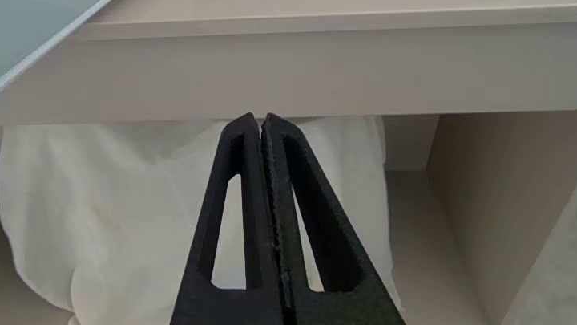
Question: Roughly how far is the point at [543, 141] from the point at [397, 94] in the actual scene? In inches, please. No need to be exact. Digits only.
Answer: 10

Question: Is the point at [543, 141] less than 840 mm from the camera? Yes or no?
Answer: yes

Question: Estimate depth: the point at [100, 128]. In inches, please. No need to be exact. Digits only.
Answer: 23

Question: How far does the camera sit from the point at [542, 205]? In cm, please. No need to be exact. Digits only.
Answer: 64

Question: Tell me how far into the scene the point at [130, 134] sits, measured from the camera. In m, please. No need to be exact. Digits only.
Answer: 0.60

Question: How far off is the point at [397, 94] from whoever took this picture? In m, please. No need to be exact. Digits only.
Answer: 0.47

